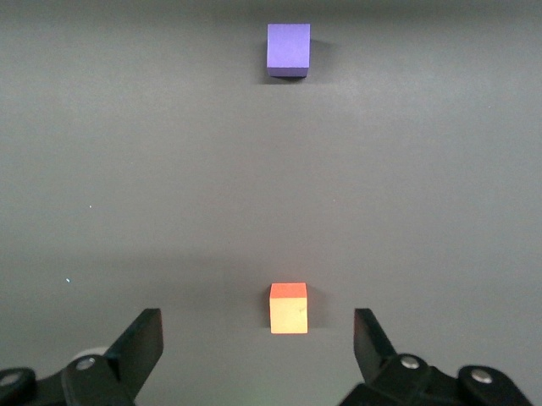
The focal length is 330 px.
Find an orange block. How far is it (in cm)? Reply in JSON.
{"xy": [288, 309], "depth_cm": 52.7}
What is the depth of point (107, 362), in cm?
11.3
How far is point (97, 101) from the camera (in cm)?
54.8
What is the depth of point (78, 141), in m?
0.560
